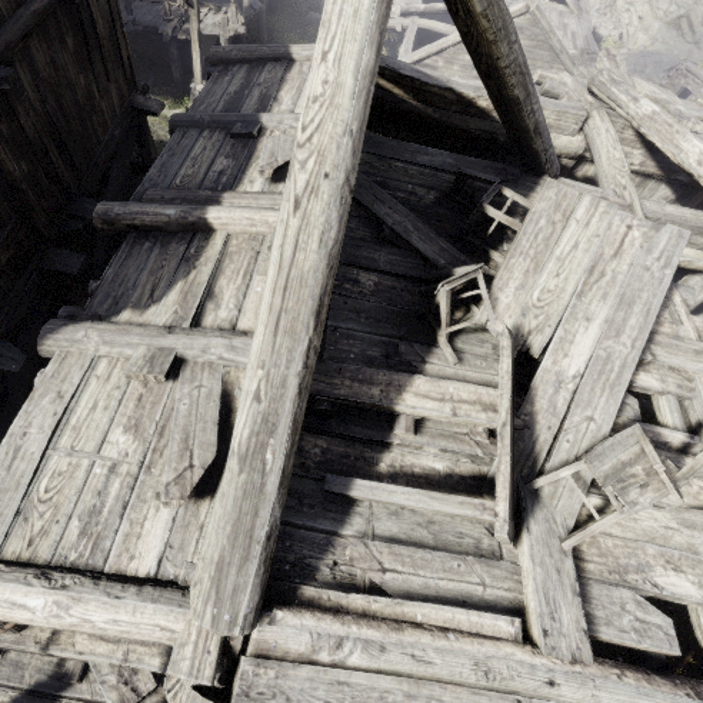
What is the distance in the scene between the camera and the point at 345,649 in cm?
317

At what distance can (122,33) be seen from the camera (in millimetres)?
8944

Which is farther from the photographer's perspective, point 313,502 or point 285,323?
point 313,502

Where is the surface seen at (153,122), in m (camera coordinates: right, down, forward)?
(-7.81, -9.02, 17.54)

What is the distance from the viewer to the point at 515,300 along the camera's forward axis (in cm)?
467

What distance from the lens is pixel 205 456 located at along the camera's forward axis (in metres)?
3.70

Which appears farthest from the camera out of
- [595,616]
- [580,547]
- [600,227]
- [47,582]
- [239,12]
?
[239,12]

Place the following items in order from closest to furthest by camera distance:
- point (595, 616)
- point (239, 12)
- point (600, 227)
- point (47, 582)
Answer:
point (47, 582) < point (595, 616) < point (600, 227) < point (239, 12)

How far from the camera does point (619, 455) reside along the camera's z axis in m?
3.86

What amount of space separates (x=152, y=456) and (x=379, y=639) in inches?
91.4

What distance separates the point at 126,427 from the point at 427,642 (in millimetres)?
3014

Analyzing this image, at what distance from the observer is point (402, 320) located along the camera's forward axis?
15.6 ft

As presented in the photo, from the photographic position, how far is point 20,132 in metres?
6.52

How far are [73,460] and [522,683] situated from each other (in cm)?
391

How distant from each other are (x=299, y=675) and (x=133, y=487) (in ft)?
6.31

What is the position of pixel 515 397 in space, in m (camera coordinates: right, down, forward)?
(1.55, 0.44, 4.44)

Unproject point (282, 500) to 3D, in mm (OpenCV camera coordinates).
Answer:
(-477, 1012, 3093)

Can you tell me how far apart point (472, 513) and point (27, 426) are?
3900mm

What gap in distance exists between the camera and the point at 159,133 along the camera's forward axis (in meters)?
17.1

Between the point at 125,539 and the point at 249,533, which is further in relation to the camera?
the point at 125,539

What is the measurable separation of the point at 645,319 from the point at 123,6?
2187 centimetres

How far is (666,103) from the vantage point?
918cm
